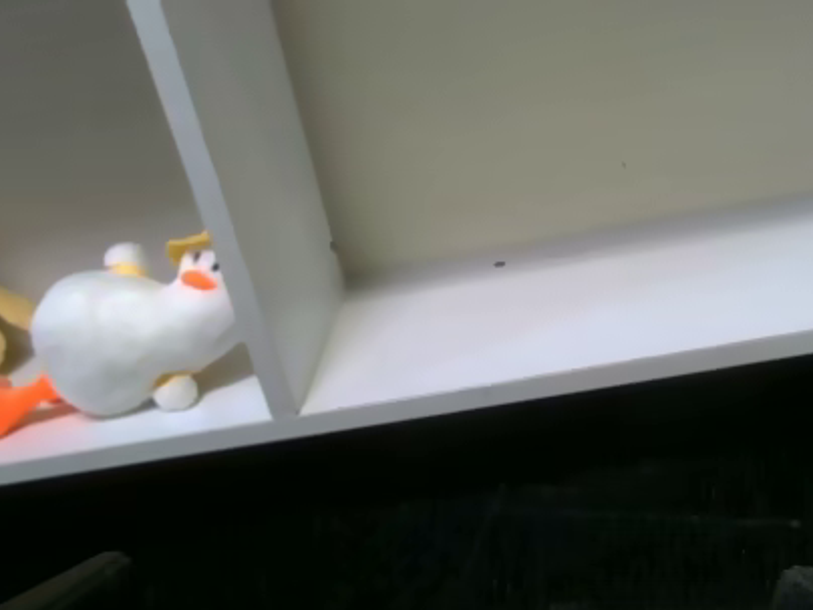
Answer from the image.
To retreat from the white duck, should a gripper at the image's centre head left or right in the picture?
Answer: Right
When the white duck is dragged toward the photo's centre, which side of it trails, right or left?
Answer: Left
